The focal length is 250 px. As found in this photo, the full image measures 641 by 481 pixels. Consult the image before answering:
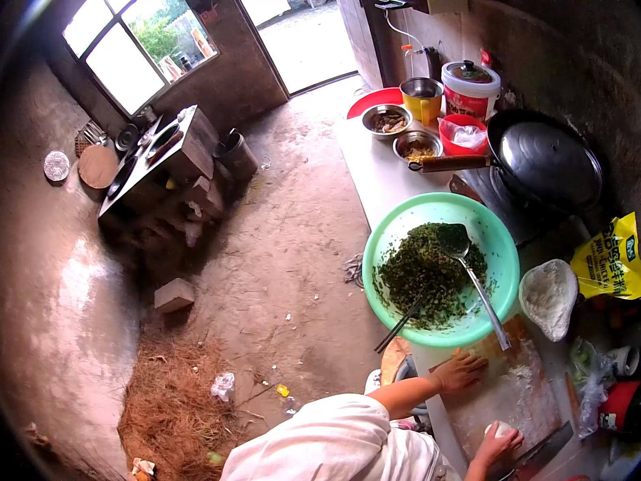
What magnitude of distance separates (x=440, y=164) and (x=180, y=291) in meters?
1.953

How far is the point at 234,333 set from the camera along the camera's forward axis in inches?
61.47

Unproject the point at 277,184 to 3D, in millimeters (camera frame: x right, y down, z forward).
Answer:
(-355, -459, 1960)

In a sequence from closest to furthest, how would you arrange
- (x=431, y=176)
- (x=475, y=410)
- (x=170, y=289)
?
1. (x=475, y=410)
2. (x=431, y=176)
3. (x=170, y=289)

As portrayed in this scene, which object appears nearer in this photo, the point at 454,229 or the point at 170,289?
the point at 454,229

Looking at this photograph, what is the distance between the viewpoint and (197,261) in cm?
194.7

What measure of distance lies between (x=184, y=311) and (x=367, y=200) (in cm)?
182.6

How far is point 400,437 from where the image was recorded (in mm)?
227

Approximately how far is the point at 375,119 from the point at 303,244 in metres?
1.038

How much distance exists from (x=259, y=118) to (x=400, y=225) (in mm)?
2393

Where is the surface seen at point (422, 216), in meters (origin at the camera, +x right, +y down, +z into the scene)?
(0.272, -0.063, 0.613)

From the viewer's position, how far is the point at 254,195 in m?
1.998

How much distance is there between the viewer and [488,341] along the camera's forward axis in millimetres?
457

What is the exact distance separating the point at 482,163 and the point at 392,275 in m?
0.346

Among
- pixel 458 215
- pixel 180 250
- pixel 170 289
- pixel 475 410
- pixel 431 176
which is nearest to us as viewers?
pixel 475 410

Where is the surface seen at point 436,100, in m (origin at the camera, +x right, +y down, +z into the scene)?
(0.414, -0.512, 0.714)

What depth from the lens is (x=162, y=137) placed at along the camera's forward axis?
173.3 centimetres

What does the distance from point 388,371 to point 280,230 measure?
127.1cm

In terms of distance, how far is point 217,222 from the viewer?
6.396ft

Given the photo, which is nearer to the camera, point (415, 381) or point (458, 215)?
point (415, 381)

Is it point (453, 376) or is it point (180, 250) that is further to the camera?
point (180, 250)

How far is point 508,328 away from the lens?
17.57 inches

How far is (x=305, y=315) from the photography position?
1.445 m
